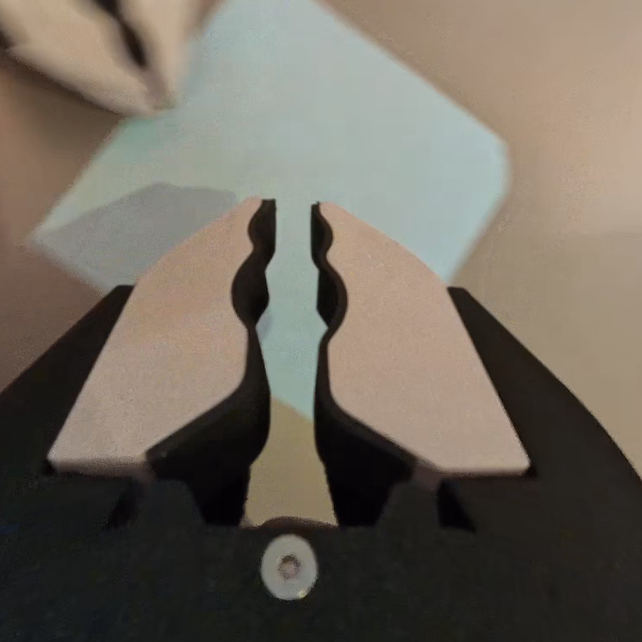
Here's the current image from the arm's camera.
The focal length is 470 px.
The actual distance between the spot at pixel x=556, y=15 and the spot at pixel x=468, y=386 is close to 25 cm.
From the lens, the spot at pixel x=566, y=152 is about 24 cm away.
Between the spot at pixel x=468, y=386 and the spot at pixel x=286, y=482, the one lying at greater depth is the spot at pixel x=286, y=482.
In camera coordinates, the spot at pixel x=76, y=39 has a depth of 13 cm.
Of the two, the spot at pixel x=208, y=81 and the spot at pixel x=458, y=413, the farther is the spot at pixel x=208, y=81.
